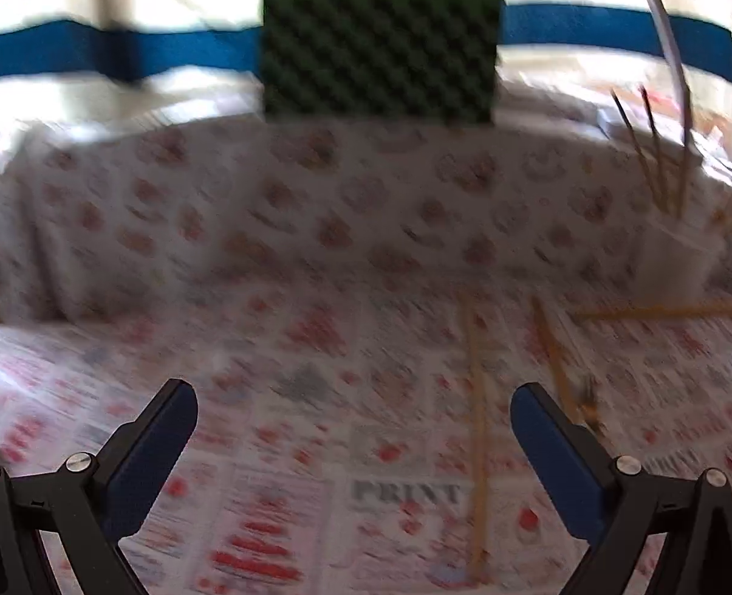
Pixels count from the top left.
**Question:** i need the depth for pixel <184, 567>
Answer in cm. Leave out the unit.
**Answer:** 11.9

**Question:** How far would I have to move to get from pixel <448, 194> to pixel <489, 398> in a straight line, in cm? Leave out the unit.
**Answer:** 17.0

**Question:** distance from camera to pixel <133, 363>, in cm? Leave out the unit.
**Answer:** 23.3

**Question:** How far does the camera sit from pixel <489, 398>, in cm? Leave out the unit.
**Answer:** 21.9

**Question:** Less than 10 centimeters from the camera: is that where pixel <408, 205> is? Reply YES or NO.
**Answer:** NO

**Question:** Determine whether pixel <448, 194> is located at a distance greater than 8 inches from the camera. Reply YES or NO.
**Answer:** YES

